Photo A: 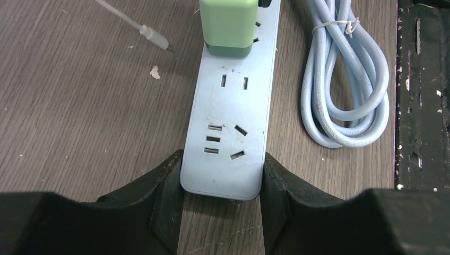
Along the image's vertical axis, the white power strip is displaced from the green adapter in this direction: down.
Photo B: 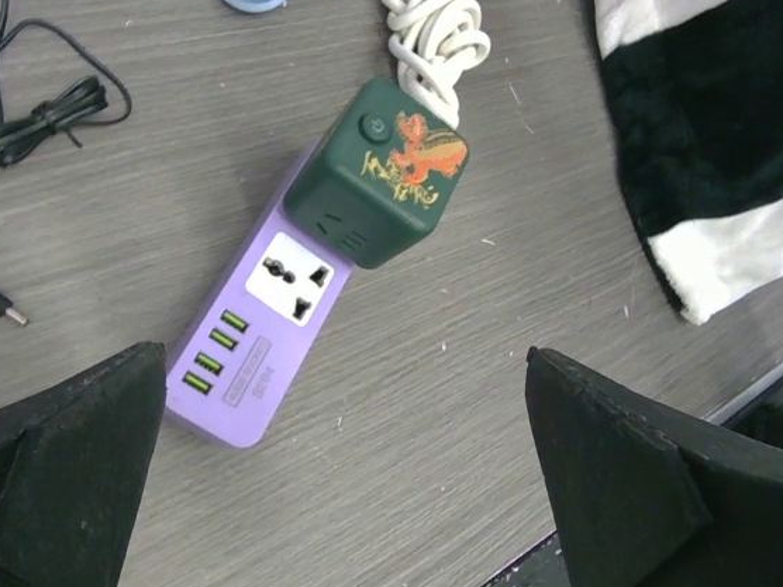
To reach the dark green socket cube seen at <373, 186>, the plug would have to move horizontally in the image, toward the right.
